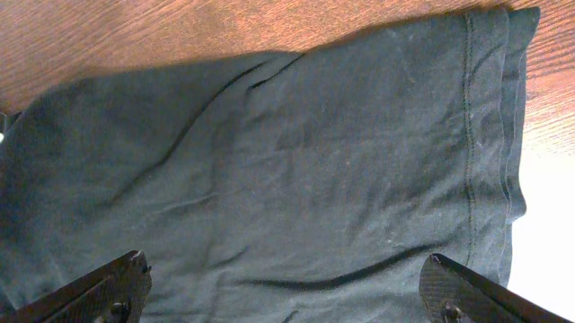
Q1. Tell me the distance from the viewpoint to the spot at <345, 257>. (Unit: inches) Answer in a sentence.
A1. The spot at <345, 257> lies at roughly 9.5 inches from the camera.

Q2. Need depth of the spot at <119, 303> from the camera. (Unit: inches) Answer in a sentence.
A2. Seen from the camera, the spot at <119, 303> lies at a depth of 3.1 inches.

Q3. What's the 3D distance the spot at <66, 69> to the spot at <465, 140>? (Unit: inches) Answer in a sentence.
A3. The spot at <465, 140> lies at a distance from the spot at <66, 69> of about 13.6 inches.

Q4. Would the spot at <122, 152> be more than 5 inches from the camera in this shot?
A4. yes

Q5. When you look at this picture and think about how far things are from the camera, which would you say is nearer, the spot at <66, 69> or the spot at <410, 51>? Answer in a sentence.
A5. Weighing the spot at <66, 69> against the spot at <410, 51> for camera distance, the nearer is the spot at <410, 51>.

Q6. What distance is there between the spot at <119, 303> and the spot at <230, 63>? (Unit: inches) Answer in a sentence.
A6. The straight-line distance between the spot at <119, 303> and the spot at <230, 63> is 7.9 inches.

